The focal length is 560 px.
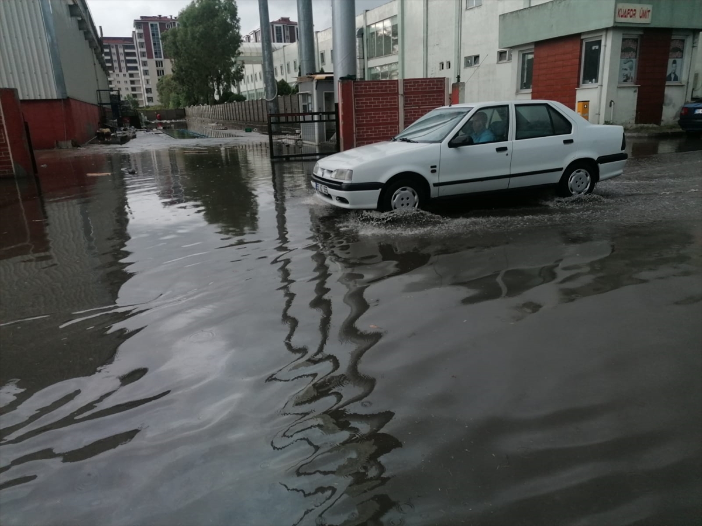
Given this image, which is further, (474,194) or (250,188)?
(250,188)

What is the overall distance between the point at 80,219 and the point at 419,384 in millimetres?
7441

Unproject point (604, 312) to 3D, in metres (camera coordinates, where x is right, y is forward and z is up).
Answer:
(2.04, 4.46, -0.40)

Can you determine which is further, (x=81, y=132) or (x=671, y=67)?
(x=81, y=132)

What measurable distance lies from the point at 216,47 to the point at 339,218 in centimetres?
5808

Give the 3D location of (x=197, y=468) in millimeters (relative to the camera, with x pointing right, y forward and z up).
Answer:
(-782, 2826, -1047)

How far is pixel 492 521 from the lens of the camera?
2402 mm

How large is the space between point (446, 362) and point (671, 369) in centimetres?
143

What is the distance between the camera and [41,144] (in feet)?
74.7

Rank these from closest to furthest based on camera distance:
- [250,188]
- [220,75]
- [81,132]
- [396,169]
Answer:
1. [396,169]
2. [250,188]
3. [81,132]
4. [220,75]

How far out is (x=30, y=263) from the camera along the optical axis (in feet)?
21.6

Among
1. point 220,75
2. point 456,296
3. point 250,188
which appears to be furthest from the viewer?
point 220,75

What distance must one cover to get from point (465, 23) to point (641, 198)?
91.3ft

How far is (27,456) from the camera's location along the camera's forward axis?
9.97ft

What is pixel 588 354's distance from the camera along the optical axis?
3.79 meters

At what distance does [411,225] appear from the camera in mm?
7543

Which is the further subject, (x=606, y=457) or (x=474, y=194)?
(x=474, y=194)

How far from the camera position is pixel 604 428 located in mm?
3008

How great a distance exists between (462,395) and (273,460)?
1208 millimetres

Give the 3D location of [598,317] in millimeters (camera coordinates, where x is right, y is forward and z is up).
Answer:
(1953, 4387, -428)

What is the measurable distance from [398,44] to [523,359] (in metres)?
41.4

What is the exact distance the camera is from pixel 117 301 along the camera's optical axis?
17.1 ft

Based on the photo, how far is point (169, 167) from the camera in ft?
53.5
